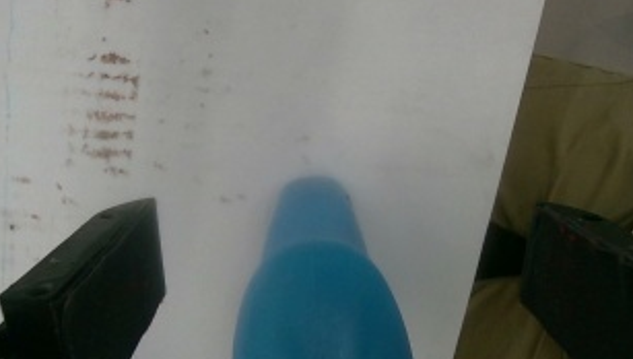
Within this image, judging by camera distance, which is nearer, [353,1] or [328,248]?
[328,248]

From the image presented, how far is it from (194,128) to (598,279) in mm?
224

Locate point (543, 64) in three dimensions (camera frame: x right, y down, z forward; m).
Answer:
(0.192, -0.097, 0.391)

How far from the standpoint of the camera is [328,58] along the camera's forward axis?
25.8 centimetres

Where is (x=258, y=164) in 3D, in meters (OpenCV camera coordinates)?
(-0.035, -0.009, 0.266)

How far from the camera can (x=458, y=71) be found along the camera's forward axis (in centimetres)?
26.1

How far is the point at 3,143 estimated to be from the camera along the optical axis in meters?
0.259

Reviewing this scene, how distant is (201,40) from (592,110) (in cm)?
31.0

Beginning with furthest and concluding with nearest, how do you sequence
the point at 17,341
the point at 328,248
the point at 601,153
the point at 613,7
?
the point at 613,7
the point at 601,153
the point at 328,248
the point at 17,341

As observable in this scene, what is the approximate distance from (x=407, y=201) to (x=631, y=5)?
3.124ft

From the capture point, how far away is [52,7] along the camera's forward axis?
0.249m

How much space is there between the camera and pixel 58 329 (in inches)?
2.41

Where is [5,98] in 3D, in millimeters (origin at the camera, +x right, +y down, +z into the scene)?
(-183, -48, 255)

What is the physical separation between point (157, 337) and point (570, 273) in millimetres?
260

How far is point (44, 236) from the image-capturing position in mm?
269

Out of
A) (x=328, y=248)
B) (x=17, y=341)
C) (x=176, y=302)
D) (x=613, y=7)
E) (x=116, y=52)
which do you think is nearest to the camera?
(x=17, y=341)

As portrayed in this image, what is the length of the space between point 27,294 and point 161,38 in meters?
0.220

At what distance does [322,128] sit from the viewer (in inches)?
10.39

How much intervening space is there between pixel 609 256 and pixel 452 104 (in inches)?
7.76

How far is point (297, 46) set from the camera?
257 millimetres

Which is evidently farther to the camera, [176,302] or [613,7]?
[613,7]

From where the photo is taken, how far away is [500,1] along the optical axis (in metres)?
0.256
